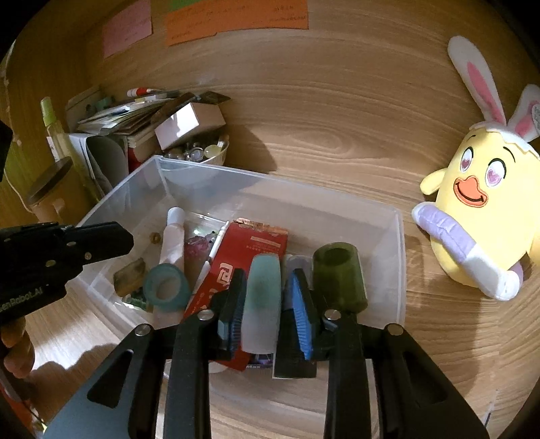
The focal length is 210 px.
[request] What distance separates the brown eraser from the camera? Use a full sentence. It may not be in the frame, in which case answer "None".
[reply] The brown eraser has a depth from the camera of 15.2 centimeters.
[request] The dark green cup and point x=389, y=300: which one is nearer to the camera? Use a full sentence. It may not be in the frame, in which case answer "None".
[reply] Out of the dark green cup and point x=389, y=300, closest to the camera is point x=389, y=300.
[request] Does the red packet or point x=222, y=126 sit farther from the camera? Use a full sentence. It may not be in the frame, in which case answer "None".
[reply] In terms of distance to the camera, between the red packet and point x=222, y=126 the larger belongs to point x=222, y=126.
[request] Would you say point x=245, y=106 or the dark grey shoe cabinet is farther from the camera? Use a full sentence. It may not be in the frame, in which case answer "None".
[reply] None
[request] I'd like the distance from the camera to the teal tape roll. Use a full sentence. It may not be in the frame, in which case answer "None".
[reply] In this image, the depth of the teal tape roll is roughly 16.0 centimeters.
